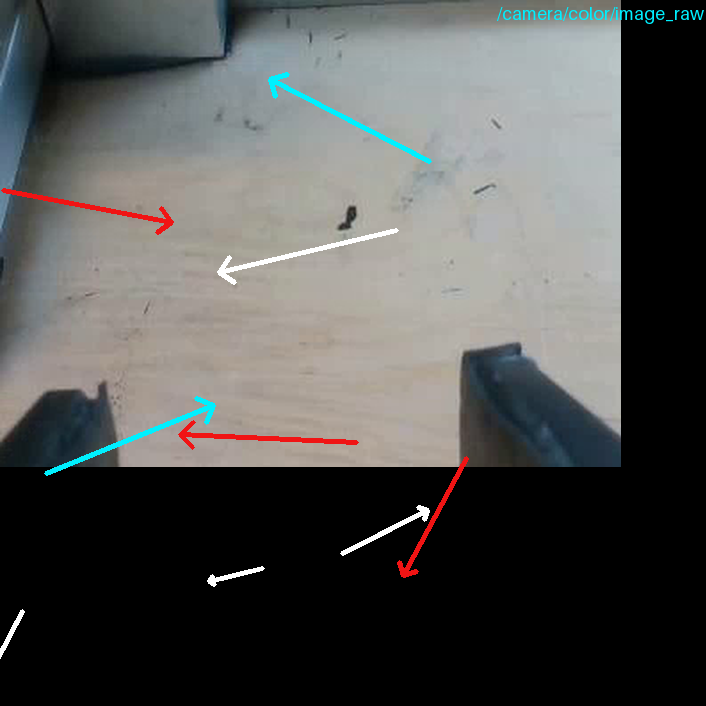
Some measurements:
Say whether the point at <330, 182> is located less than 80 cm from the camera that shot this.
yes

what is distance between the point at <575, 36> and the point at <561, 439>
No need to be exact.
42 cm

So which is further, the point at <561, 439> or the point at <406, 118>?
the point at <406, 118>

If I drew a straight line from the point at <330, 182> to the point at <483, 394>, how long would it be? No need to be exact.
34 cm

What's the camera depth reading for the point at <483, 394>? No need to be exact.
11 cm

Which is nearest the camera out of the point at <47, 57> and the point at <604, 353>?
the point at <604, 353>

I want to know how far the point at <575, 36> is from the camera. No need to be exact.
49 cm

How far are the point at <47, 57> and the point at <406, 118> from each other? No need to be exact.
16 cm

